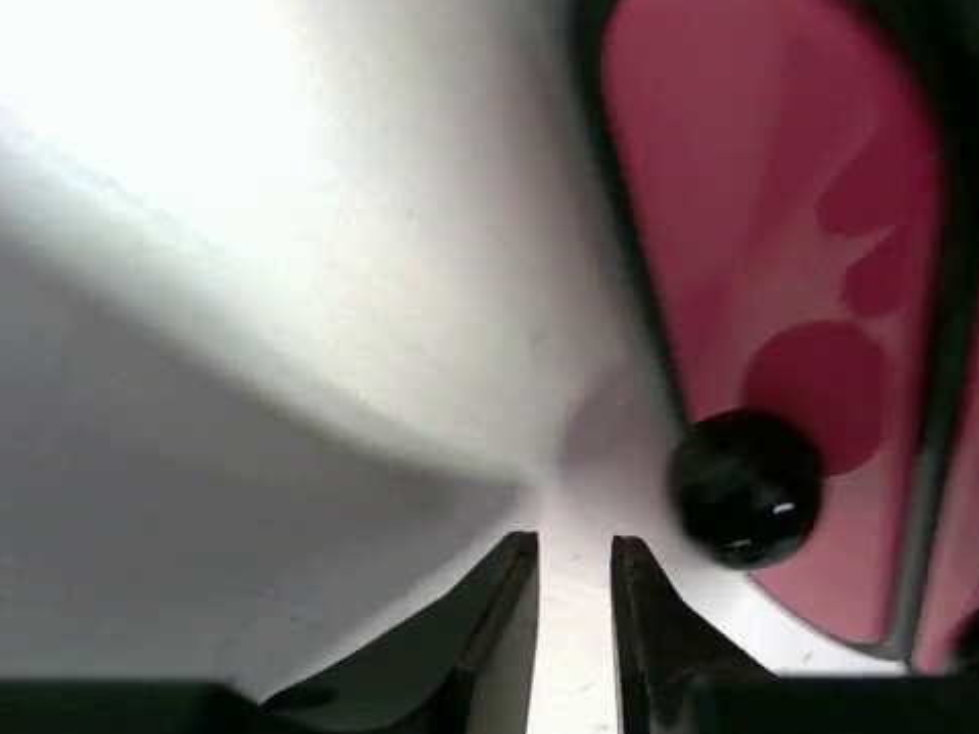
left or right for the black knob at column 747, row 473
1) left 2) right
2
